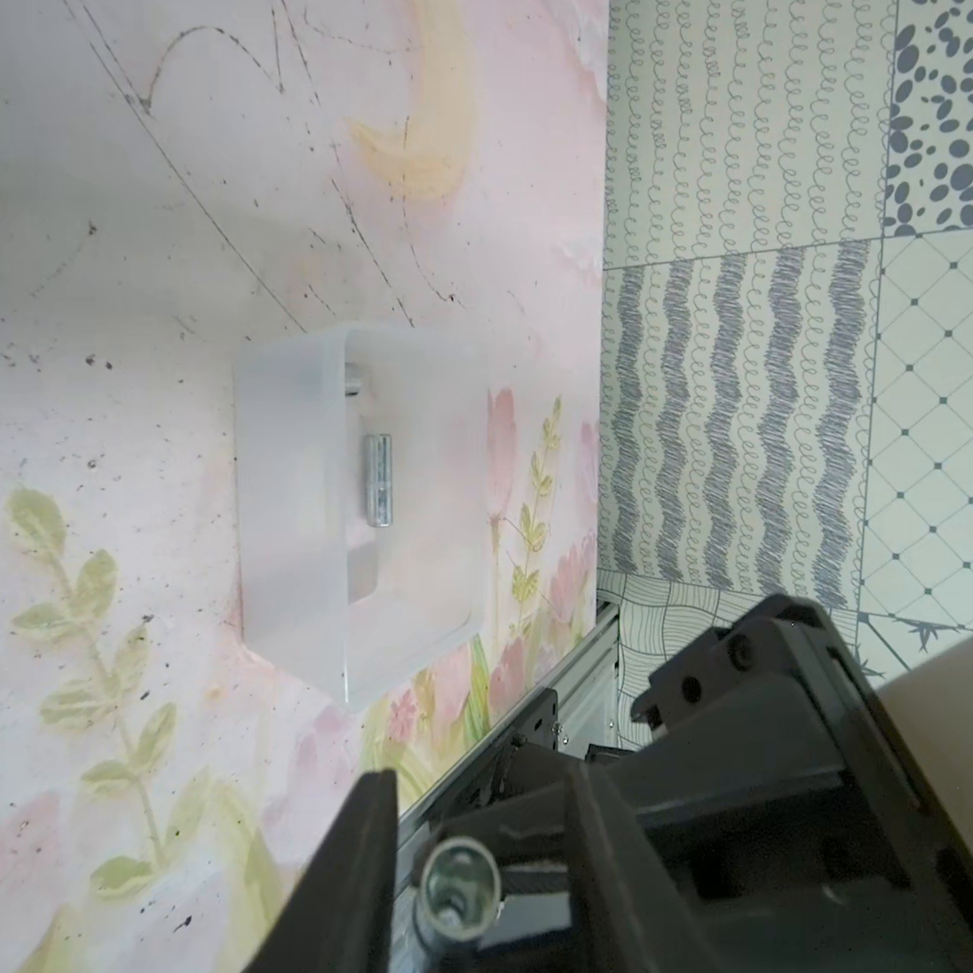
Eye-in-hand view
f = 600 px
How far is the socket near (460,885) from the end effector fingertips? Tell me briefly.
Around 1.2 centimeters, I'd say.
